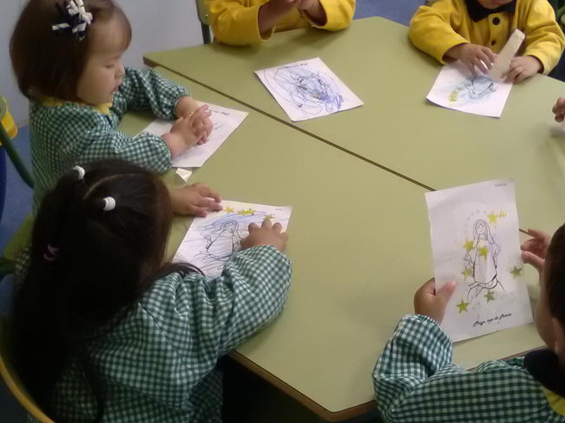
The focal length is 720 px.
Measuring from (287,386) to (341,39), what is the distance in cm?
129

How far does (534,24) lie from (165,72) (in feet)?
3.65

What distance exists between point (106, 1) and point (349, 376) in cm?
106

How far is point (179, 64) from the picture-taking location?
6.83 feet

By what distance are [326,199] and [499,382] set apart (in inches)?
25.7

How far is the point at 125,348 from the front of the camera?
1251 millimetres

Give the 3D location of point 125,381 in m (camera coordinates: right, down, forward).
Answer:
(-0.26, 0.29, 1.25)

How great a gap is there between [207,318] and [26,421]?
1.07m

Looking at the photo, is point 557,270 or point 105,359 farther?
point 105,359

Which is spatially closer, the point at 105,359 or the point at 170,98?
the point at 105,359

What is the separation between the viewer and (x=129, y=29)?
5.85 feet

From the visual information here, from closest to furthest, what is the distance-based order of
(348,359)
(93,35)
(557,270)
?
1. (557,270)
2. (348,359)
3. (93,35)

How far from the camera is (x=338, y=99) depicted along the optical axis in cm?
192

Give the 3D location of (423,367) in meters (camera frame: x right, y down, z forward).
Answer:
(0.24, 0.26, 1.19)

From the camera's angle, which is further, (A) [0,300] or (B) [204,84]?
(A) [0,300]

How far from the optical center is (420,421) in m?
1.12

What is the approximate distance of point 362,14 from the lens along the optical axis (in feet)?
13.1

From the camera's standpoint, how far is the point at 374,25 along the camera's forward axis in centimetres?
226

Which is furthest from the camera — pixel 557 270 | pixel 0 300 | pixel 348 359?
pixel 0 300

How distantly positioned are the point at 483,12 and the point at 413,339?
1357 mm

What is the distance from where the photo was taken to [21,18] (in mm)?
1704

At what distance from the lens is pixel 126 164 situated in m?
1.30

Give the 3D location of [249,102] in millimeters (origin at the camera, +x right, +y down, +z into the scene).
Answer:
(-85, -289, 1915)
